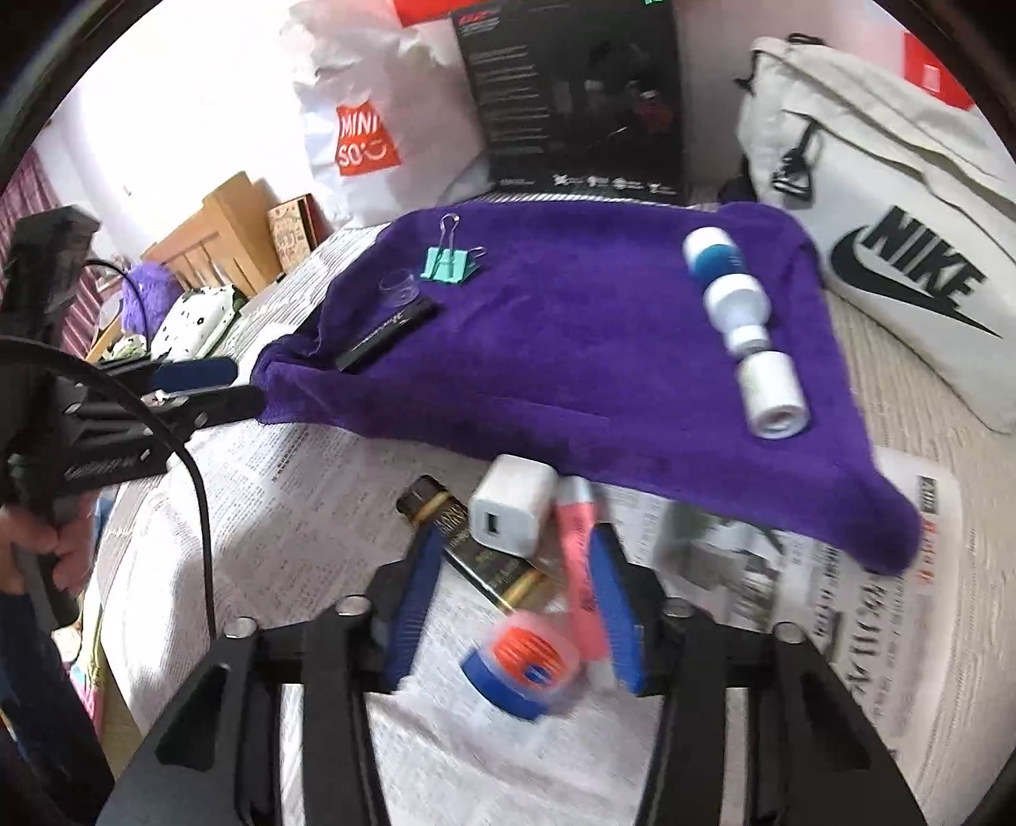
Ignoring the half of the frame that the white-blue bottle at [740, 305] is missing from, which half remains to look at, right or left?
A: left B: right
B
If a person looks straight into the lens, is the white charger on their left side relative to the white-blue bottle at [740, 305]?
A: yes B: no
B
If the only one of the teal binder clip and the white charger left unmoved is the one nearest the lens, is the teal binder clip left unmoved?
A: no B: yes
A
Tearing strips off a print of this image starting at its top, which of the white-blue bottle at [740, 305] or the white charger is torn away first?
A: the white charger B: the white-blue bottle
B
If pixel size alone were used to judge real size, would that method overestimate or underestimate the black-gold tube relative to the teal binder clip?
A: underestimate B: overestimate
B
